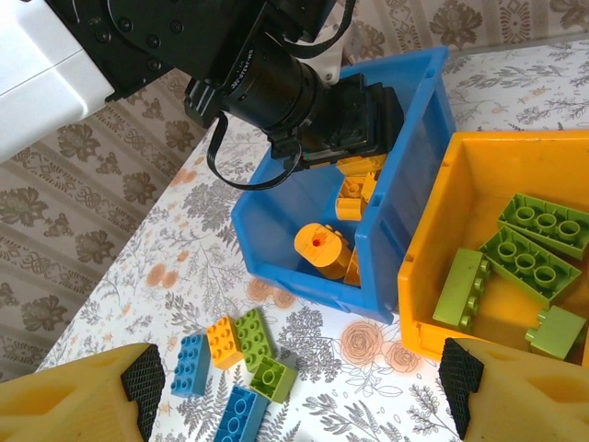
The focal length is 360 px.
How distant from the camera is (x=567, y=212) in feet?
0.905

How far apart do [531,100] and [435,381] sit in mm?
306

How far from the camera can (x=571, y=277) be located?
0.257m

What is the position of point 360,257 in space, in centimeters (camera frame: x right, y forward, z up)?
(4.6, 26.5, -2.7)

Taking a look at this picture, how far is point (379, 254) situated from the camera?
0.270 meters

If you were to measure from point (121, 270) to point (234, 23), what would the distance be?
54.0cm

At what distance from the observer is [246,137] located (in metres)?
0.646

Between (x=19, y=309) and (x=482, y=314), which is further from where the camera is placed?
(x=19, y=309)

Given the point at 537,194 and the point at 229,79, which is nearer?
the point at 229,79

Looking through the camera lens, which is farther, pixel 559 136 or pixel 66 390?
pixel 559 136

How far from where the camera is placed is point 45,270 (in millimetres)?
630

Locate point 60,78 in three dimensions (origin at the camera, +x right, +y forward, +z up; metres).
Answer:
(-0.112, 0.169, 0.067)

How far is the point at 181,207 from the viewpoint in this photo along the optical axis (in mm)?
629

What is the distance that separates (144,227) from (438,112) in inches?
21.14

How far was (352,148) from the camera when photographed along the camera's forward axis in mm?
288

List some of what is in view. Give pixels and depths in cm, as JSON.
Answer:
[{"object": "table", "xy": [368, 387], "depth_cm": 30.5}, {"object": "yellow bin", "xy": [423, 258], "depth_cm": 26.9}]

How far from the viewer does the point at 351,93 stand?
0.292 metres

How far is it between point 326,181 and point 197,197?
0.275 meters
